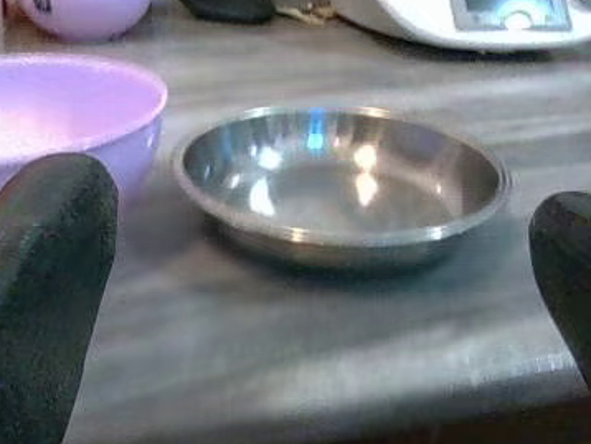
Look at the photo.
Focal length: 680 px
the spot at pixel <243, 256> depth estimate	0.297 m
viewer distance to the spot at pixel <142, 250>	0.298 m
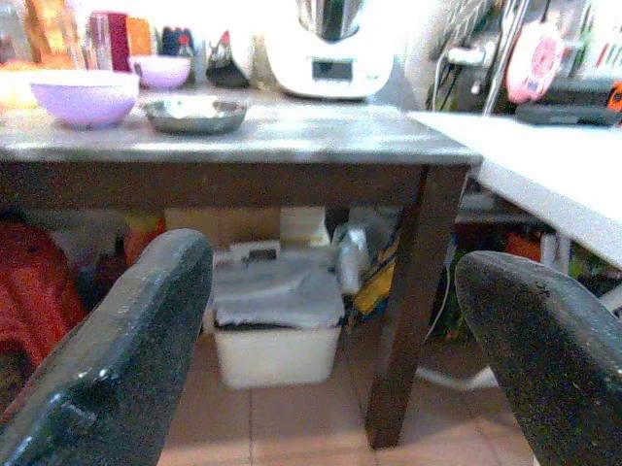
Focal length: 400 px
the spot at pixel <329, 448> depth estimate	0.909 m
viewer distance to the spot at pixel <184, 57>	0.989 m
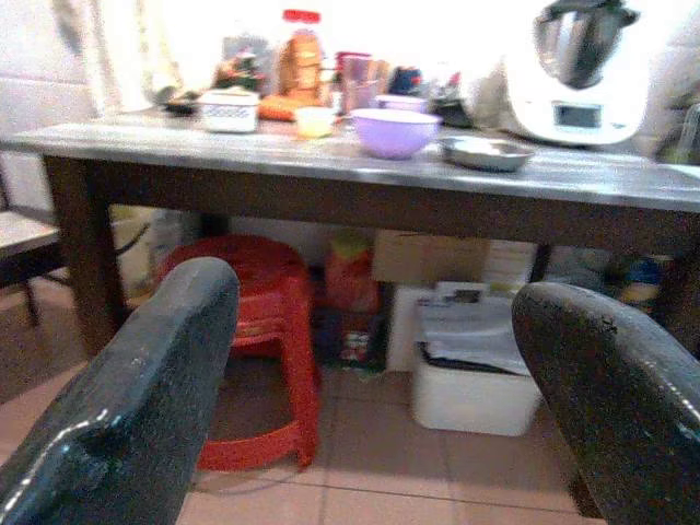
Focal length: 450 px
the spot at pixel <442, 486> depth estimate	0.996 m
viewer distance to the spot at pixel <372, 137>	0.686 m
